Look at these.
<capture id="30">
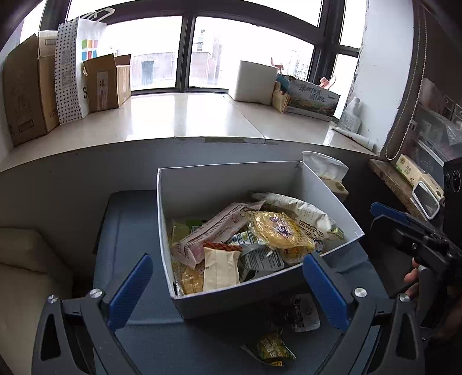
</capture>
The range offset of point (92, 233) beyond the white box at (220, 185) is 10.0 centimeters.
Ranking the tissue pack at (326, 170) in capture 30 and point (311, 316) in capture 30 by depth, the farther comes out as the tissue pack at (326, 170) in capture 30.
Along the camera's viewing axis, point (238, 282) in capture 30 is 22.4 centimeters out.
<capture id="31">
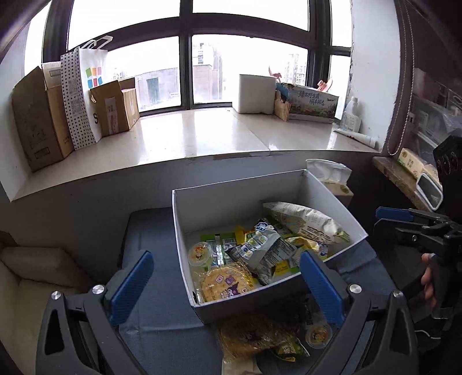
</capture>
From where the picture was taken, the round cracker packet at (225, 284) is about 26.1 centimeters away.
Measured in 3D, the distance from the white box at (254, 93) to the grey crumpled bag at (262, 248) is 63.9 centimeters.
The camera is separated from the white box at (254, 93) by 64.5 centimeters.
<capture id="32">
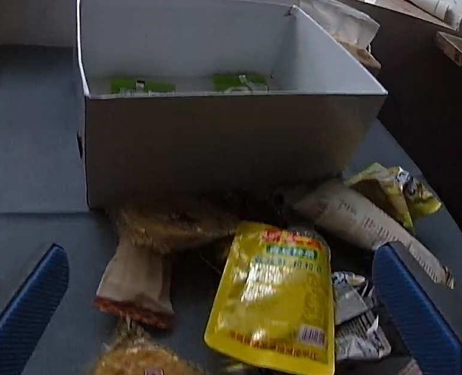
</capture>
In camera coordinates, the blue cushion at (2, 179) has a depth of 30.1 centimeters.
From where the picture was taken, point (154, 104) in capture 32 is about 25.0 centimeters away.
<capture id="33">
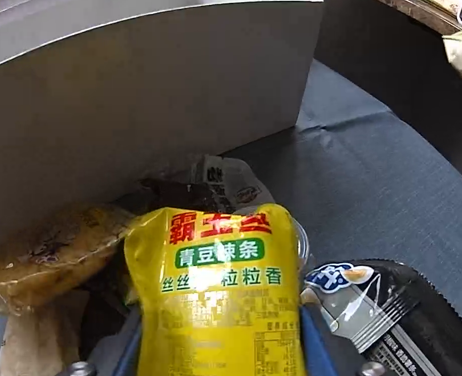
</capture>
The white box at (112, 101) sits 15.5 centimeters from the camera.
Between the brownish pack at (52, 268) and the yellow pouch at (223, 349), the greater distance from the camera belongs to the brownish pack.
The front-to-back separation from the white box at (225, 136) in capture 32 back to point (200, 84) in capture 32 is 17.2 centimeters.
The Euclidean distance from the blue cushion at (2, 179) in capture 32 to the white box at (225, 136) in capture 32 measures 21.3 centimeters.
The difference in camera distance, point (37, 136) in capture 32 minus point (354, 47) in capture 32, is -16.2 centimeters.
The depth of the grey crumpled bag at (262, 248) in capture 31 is 28.6 centimeters.
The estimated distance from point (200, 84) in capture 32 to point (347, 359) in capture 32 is 37.4 centimeters.
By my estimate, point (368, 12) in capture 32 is 59.1 centimeters from the camera.
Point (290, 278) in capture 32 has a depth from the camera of 25.6 centimeters.
